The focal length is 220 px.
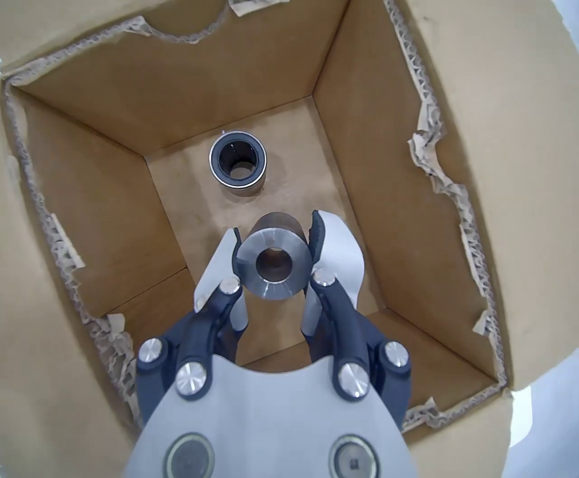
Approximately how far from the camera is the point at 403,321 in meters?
0.237

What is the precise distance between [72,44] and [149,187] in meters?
0.148

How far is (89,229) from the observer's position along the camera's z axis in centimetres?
13.2

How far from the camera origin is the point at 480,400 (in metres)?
0.130

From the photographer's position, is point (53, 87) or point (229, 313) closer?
point (229, 313)

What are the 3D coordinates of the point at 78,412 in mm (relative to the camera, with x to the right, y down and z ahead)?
(-113, 102, 107)

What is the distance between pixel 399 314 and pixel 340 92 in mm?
252

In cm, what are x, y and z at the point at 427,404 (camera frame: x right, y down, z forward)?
(10.2, 12.1, 13.6)

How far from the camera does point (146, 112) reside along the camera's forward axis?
18.0cm

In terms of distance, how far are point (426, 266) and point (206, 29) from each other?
9.17 inches

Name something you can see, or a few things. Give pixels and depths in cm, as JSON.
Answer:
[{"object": "hollow grey metal cylinder", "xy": [274, 267], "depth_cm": 10.4}]

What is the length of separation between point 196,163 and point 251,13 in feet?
0.533

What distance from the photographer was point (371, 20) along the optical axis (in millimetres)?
129

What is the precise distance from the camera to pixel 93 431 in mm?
108

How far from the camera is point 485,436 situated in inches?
5.11

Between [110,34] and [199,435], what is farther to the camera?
[110,34]

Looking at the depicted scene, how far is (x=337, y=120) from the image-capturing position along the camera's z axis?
0.737 ft

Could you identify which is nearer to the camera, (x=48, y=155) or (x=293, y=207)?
(x=48, y=155)
